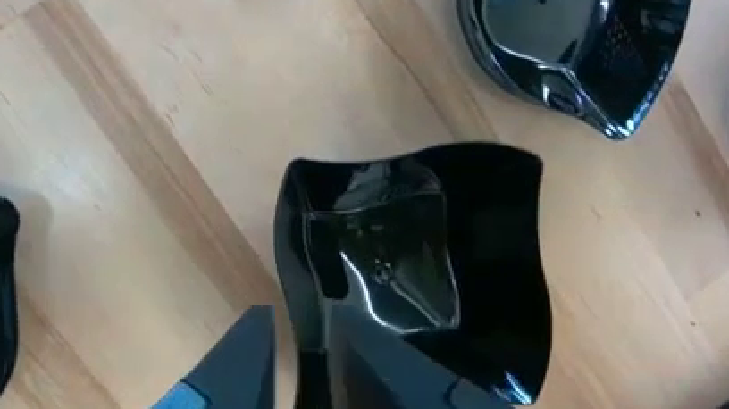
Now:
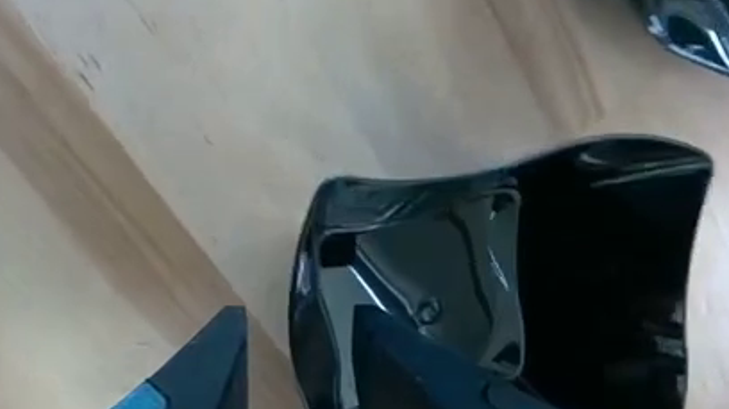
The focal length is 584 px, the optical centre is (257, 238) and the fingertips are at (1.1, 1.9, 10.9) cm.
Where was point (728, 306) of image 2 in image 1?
[628, 293]
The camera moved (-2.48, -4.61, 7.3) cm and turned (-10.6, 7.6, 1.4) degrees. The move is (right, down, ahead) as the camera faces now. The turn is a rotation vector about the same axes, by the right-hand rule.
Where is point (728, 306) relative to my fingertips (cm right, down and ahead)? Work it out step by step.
Same point in image 1: (628, 293)
Lens distortion: small
With the camera's turn undone = (628, 293) rotated by (10.6, -7.6, -1.4) degrees = (527, 177)
Disparity in x = 527 − 728 = -201 px
Pixels from centre = 527 − 257 = 270 px
Depth = (focal length × move right − pixels from centre × move ahead) / disparity = (584 × (-2.48) − 270 × 7.3) / (-201) = (-1448.32 − 1971) / (-201) = -3419.32 / (-201) = 17.0 cm
Right of the camera ≈ 13.9 cm
Down from the camera ≈ 2.0 cm
Offset = (right, down, depth) − fingertips = (13.9, 2.0, 17.0) − (1.1, 1.9, 10.9) = (12.8, 0.1, 6.1) cm
Between the fingers? no
